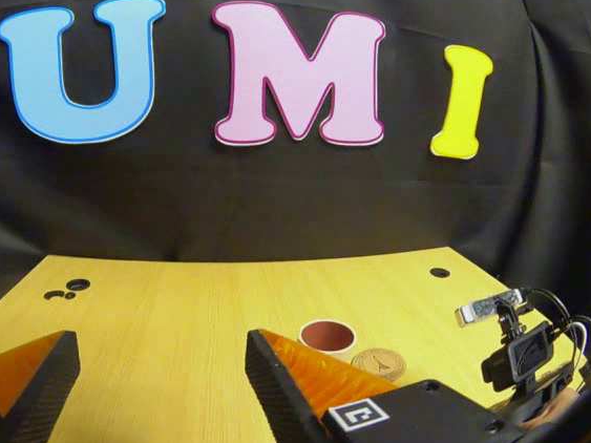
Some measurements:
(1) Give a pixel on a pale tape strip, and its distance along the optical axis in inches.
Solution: The camera can't see the pale tape strip from here.
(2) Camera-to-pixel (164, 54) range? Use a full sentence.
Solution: Pixel (164, 54) has a depth from the camera of 19.0 in.
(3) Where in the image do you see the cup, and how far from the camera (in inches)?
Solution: (326, 336), 18.1 in
